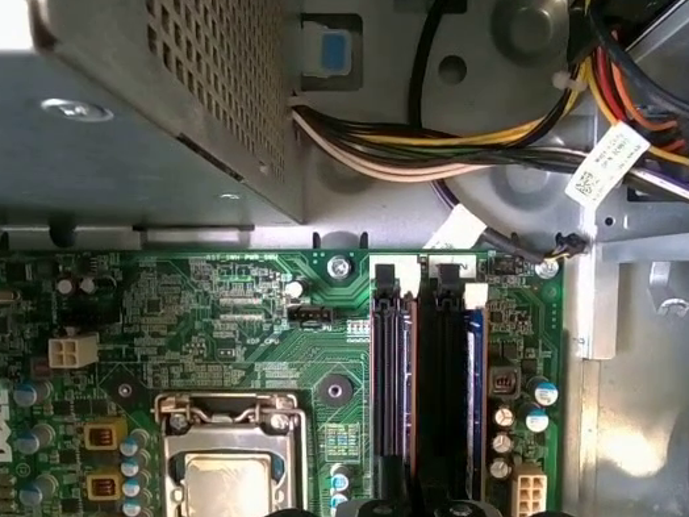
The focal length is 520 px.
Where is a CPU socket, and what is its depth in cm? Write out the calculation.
Location: (236, 447)
Opposite edges: (164, 475), (306, 462)
Size in pixels = √((306 − 164)² + (475 − 462)²) = 143 px
Actual size ≈ 5.0 cm
Distance from the camera = focal length × actual size / size in pixels = 520 × 5.0 / 143 = 18.2 cm
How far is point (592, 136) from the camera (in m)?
0.182
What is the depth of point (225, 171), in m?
0.088
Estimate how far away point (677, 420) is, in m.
0.204
